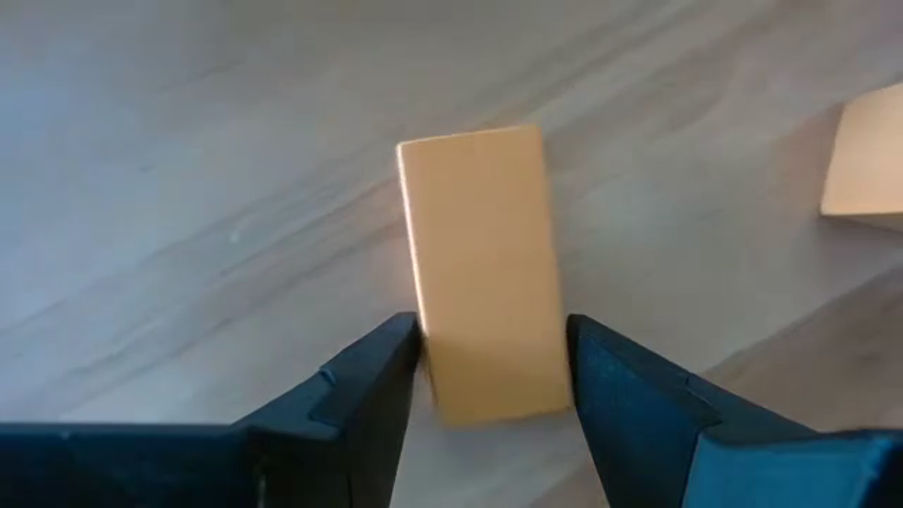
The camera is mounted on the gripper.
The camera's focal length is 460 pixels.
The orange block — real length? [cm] 6.0
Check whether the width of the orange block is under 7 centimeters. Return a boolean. True
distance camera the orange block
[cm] 9.5
